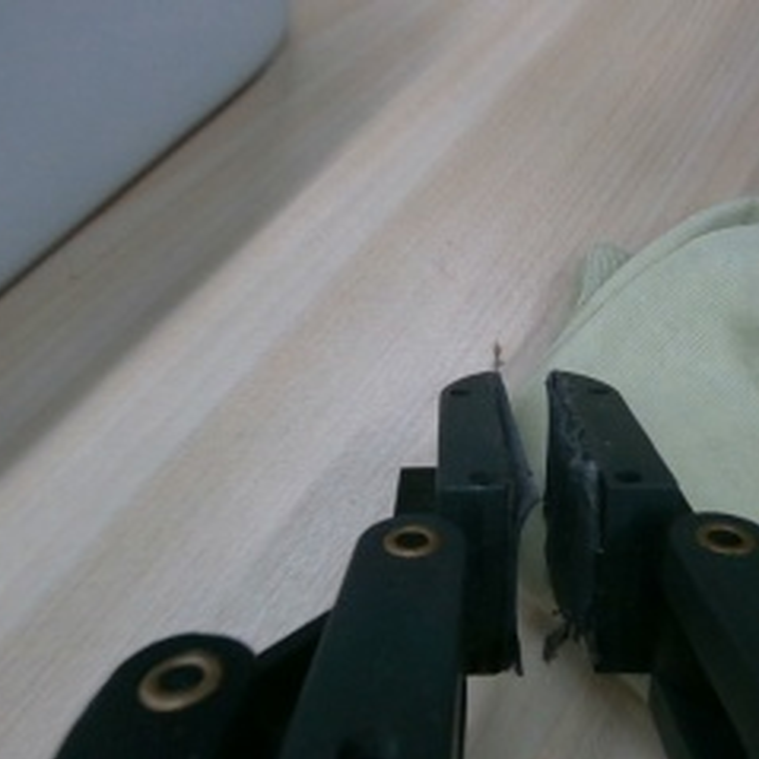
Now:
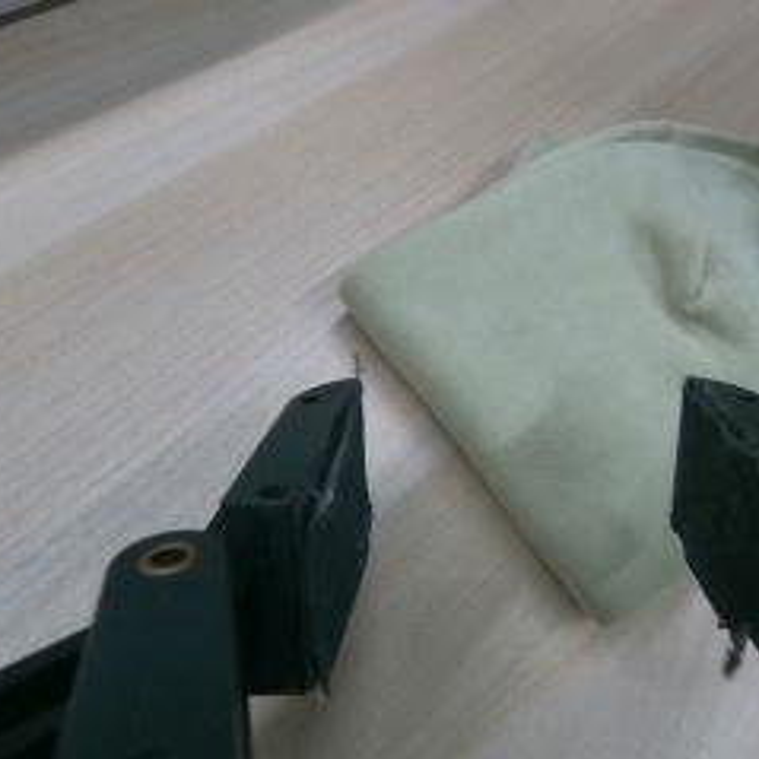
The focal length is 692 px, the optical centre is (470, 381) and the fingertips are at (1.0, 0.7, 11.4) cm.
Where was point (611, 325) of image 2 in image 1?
[742, 472]
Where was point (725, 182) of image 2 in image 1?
out of view
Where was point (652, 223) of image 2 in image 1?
out of view
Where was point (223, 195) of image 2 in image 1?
[276, 405]
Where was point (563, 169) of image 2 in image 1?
[641, 285]
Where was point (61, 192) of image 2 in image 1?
[113, 451]
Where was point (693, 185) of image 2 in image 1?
out of view
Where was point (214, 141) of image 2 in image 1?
[253, 343]
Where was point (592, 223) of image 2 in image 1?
[690, 344]
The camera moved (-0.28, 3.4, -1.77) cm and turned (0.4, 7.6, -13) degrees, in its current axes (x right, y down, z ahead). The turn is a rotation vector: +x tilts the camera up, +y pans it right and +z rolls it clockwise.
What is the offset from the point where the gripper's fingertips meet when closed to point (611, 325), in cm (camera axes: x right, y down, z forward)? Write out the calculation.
Same point in image 1: (742, 472)
Lens distortion: small
With the camera's turn undone = (742, 472) rotated by (-0.4, -7.6, 13) degrees = (615, 520)
Shift in y = 520 - 325 = 195 px
Pixels from centre = 520 - 381 = 139 px
Depth = (focal length × move down - pixels from centre × move ahead) / shift = (692 × 3.4 - 139 × (-1.77)) / 195 = (2352.8 - (-246.03)) / 195 = 2598.83 / 195 = 13.3 cm
Right of the camera = (x - centre x) × depth / focal length = (611 - 470) × 13.3 / 692 = 2.7 cm
Down from the camera = (y - centre y) × depth / focal length = (325 - 381) × 13.3 / 692 = -1.1 cm
From the fingertips = (right, down, depth) - fingertips = (2.7, -1.1, 13.3) - (1.0, 0.7, 11.4) = (1.7, -1.8, 1.9) cm
Between the fingers? no
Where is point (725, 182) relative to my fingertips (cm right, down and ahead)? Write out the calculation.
Same point in image 1: out of view, so can't triangulate
Estimated depth ≈ 15.6 cm
Right of the camera = (x - centre x) × depth / focal length = (725 - 470) × 15.6 / 692 = 5.7 cm
Down from the camera = (y - centre y) × depth / focal length = (182 - 381) × 15.6 / 692 = -4.5 cm
From the fingertips = (right, down, depth) - fingertips = (5.7, -4.5, 15.6) - (1.0, 0.7, 11.4) = (4.7, -5.2, 4.2) cm
Between the fingers? no
